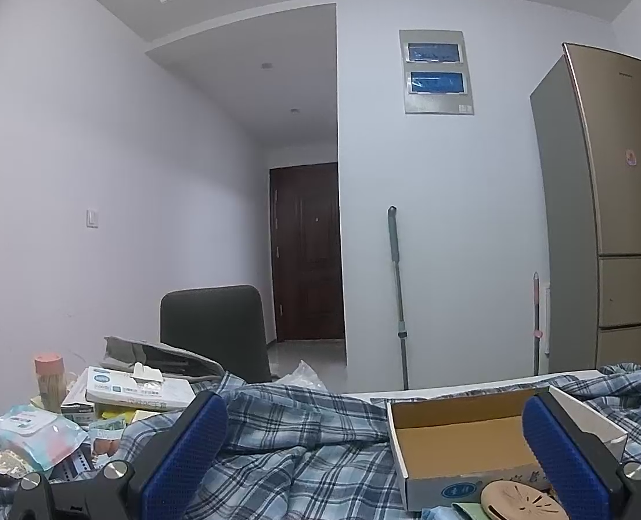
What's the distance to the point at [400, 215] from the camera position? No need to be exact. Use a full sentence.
The point at [400, 215] has a depth from the camera of 1.52 m.
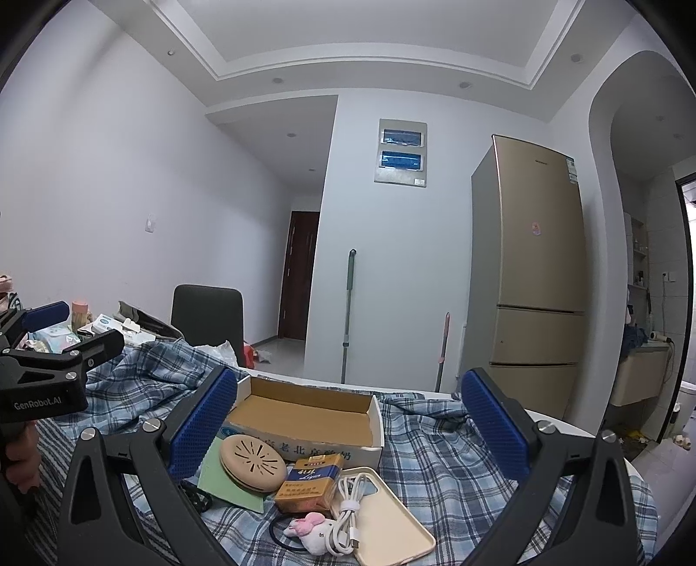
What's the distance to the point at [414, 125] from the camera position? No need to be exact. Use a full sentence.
The point at [414, 125] has a depth from the camera of 1.52 m.
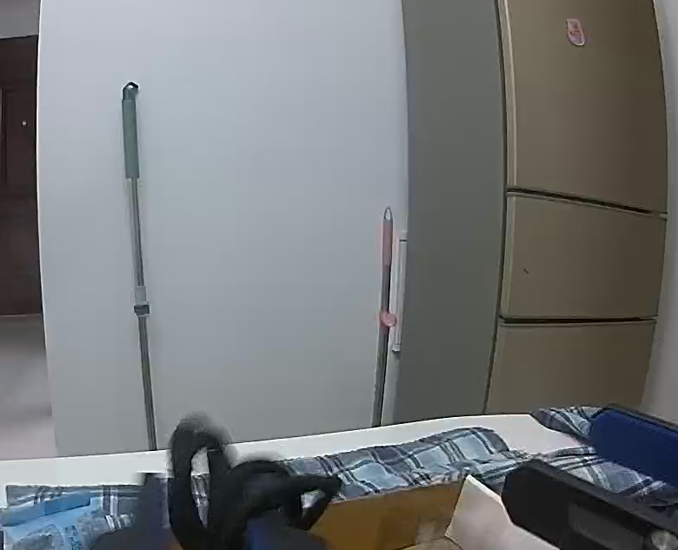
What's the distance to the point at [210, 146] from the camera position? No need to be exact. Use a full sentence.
The point at [210, 146] has a depth from the camera of 1.25 m.
